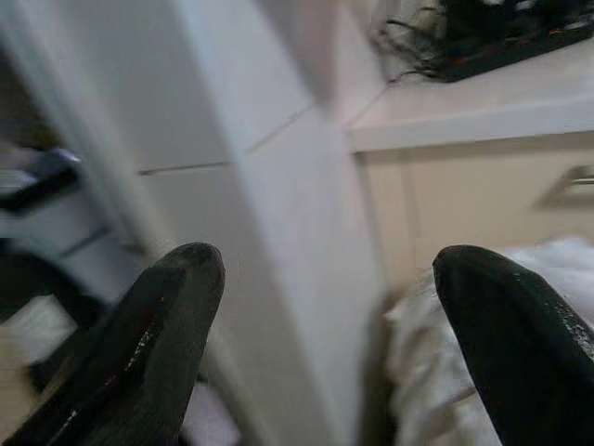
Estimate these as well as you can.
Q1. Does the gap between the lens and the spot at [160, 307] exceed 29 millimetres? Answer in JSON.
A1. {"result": true}

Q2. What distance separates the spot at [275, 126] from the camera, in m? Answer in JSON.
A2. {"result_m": 0.354}

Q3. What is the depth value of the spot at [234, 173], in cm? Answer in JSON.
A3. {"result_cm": 31.7}

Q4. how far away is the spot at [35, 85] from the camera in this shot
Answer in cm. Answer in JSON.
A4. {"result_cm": 32.9}

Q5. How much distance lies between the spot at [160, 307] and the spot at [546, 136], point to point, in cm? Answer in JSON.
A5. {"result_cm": 47.8}

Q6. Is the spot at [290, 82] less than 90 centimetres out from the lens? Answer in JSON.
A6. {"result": true}

